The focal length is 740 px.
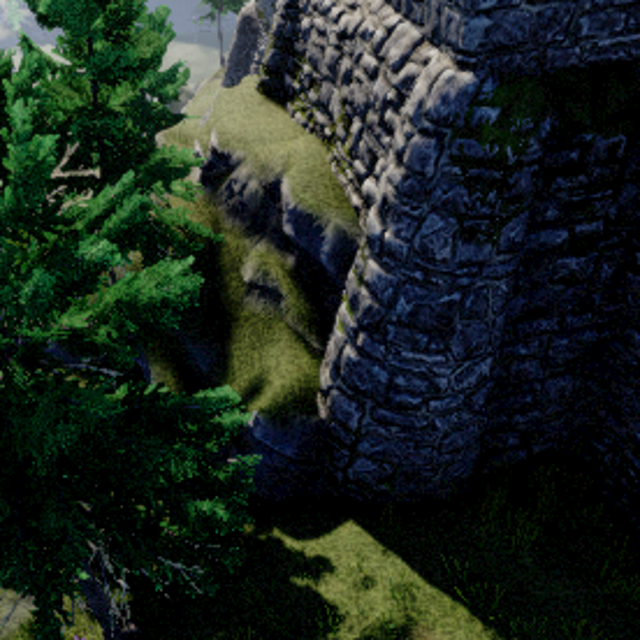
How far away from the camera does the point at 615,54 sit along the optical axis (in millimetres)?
13113

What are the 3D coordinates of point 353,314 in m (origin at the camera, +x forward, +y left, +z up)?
(14.40, -0.55, 0.07)

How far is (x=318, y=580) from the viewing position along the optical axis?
530 inches

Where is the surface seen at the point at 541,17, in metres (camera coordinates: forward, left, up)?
(12.45, -3.32, 4.64)

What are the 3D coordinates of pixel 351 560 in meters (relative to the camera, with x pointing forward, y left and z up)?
(13.81, -0.52, -4.53)

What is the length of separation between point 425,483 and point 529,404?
2.69 m

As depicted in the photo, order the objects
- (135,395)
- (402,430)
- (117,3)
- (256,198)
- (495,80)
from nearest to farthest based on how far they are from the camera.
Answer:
(135,395) < (495,80) < (402,430) < (117,3) < (256,198)

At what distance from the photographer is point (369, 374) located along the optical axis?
14.1m

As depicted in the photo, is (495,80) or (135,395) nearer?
(135,395)

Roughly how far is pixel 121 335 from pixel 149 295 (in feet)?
1.90

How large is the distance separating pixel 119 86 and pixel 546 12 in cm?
886

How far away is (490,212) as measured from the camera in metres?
12.8

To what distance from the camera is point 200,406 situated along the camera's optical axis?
8789 millimetres

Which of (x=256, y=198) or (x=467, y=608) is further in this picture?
(x=256, y=198)

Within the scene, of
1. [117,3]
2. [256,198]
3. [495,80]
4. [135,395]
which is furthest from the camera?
[256,198]

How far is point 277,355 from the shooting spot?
16284 mm

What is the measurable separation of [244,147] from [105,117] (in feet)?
15.5

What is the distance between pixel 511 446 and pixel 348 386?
3933 mm

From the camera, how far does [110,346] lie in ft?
28.3

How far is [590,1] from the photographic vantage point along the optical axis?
1252cm

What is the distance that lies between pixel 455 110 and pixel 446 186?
46.6 inches

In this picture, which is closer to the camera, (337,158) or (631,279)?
(631,279)

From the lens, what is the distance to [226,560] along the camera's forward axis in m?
10.6
